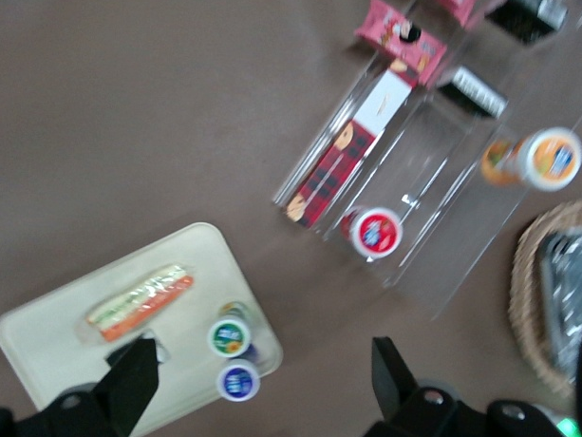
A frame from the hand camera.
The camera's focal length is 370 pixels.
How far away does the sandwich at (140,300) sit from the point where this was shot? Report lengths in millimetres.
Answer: Approximately 503 mm.
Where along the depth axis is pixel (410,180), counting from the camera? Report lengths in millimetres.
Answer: Approximately 572 mm.
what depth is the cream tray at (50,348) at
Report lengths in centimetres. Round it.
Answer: Approximately 57 cm.
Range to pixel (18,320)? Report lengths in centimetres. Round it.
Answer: Approximately 56 cm.
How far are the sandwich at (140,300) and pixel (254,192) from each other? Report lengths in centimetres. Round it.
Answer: Approximately 22 cm.
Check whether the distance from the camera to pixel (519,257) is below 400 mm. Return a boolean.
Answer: False
